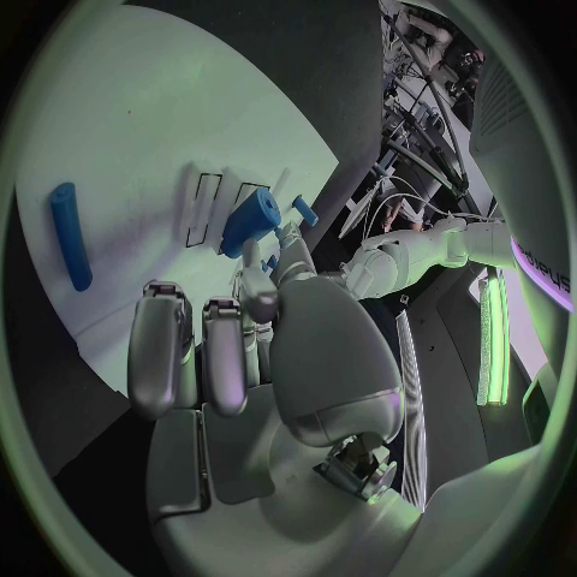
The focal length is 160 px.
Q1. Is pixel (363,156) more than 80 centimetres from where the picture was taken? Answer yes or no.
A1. No

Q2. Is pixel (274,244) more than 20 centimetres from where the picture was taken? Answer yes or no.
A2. Yes

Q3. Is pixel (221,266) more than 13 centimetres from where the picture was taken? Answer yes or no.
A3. Yes

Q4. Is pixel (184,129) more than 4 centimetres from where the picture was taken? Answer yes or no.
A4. Yes

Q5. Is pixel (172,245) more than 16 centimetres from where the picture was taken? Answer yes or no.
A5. No

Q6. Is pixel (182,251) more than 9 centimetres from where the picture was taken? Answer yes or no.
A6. Yes

